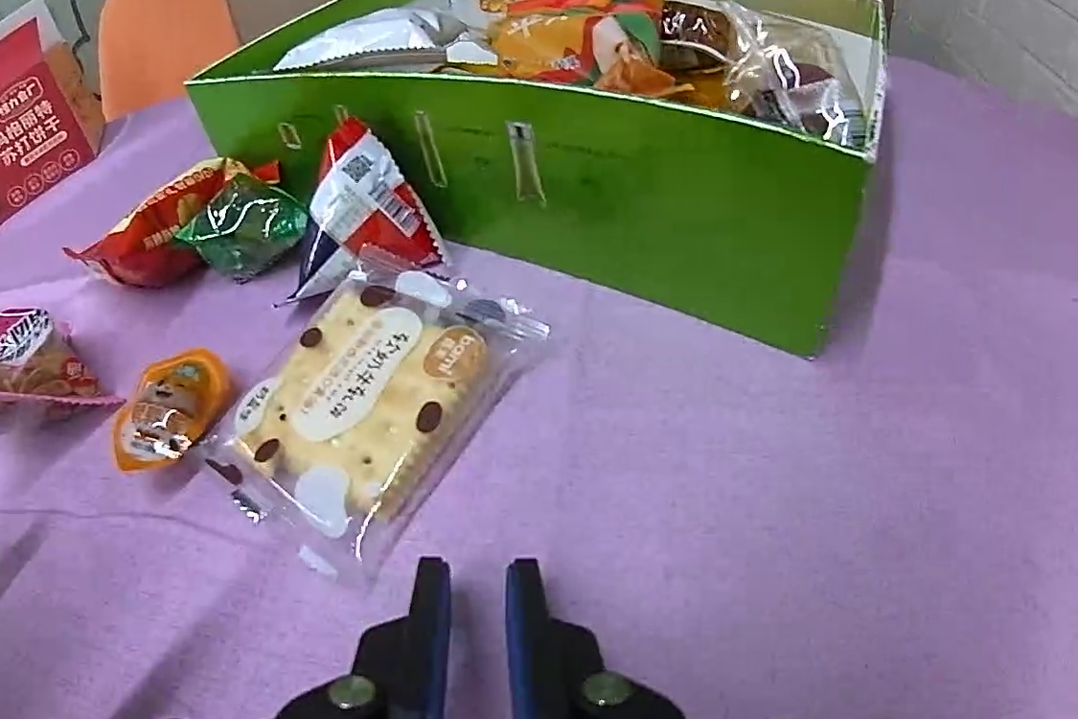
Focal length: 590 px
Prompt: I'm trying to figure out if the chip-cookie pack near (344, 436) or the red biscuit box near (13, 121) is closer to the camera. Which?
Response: chip-cookie pack

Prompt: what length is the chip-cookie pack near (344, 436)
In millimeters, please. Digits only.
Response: 84

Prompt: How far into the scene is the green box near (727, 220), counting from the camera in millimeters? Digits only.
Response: 133

